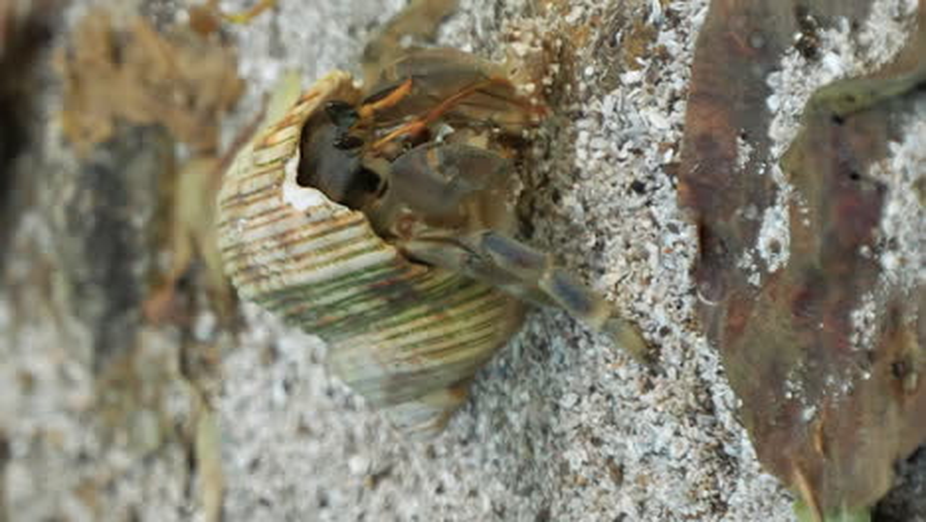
the crab shell at pixel (x=353, y=281) camera range	121 millimetres
the hermit crab at pixel (x=396, y=232) real width	27 millimetres
the hermit crab at pixel (x=396, y=232) distance from viewpoint	123 millimetres
